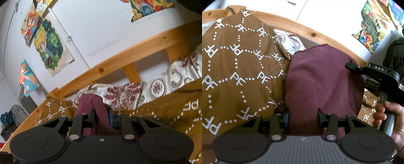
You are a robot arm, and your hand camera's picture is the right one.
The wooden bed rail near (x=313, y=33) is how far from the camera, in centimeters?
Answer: 39.8 cm
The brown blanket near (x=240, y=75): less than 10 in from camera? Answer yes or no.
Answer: Yes
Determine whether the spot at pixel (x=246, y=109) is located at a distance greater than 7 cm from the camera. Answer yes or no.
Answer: Yes
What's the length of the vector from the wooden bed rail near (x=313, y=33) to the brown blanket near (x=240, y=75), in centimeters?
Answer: 37.4 cm
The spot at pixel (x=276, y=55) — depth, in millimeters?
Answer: 286 mm
